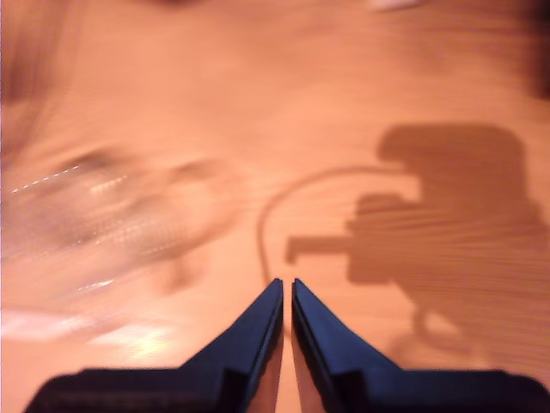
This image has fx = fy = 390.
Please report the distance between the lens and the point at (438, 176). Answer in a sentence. Relative to the camera, the point at (438, 176) sits at a depth of 0.316 m.
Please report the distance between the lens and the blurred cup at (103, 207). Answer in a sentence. Relative to the camera, the blurred cup at (103, 207) sits at a depth of 0.309 m.
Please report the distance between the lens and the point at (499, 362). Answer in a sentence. Relative to the camera, the point at (499, 362) sits at a depth of 0.297 m.
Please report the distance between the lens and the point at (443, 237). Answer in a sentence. Relative to the camera, the point at (443, 237) sits at a depth of 0.309 m.
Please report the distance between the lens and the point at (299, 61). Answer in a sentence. Relative to the camera, the point at (299, 61) sits at a depth of 0.328 m.
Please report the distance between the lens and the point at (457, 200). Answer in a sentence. Relative to the camera, the point at (457, 200) sits at a depth of 0.313 m.
